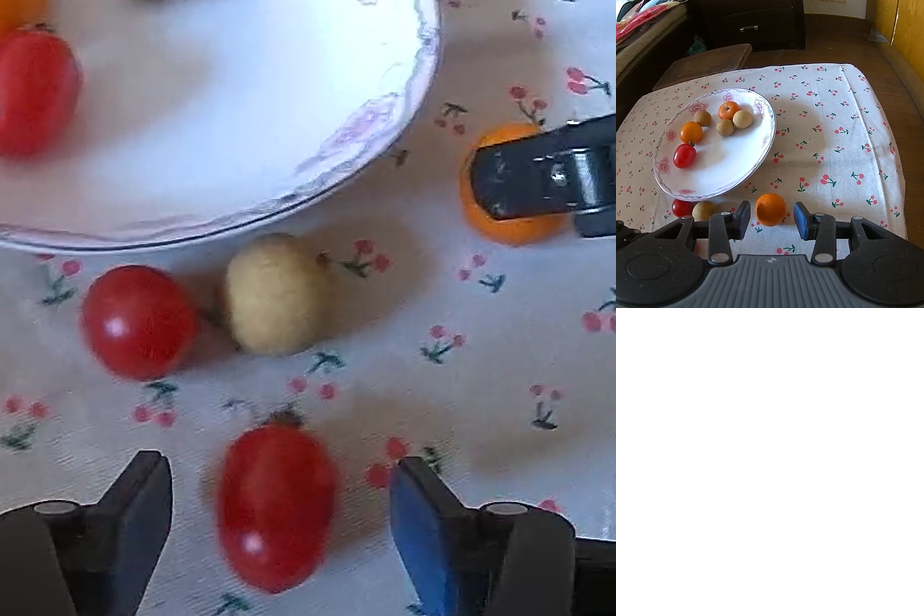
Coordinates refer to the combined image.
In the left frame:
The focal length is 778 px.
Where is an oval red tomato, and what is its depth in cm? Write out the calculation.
Pixel: (277, 507)
Opposite edges: (261, 590), (288, 418)
Span in pixels = sqrt((288 - 261)**2 + (590 - 418)**2) = 174 px
Real span ~ 3.5 cm
Depth = focal length * real span / span in pixels = 778 * 3.5 / 174 = 15.6 cm
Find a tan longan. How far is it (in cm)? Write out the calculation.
Pixel: (277, 292)
Opposite edges: (223, 300), (332, 291)
Span in pixels = sqrt((332 - 223)**2 + (300 - 291)**2) = 109 px
Real span ~ 2.6 cm
Depth = focal length * real span / span in pixels = 778 * 2.6 / 109 = 18.6 cm
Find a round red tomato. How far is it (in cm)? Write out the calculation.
Pixel: (138, 321)
Opposite edges: (91, 284), (181, 358)
Span in pixels = sqrt((181 - 91)**2 + (358 - 284)**2) = 117 px
Real span ~ 2.7 cm
Depth = focal length * real span / span in pixels = 778 * 2.7 / 117 = 18.0 cm
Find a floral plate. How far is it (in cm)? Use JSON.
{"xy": [184, 156], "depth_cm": 21.6}
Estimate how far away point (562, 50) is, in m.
0.265
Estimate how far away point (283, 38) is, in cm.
23.9
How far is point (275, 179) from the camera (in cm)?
20.4
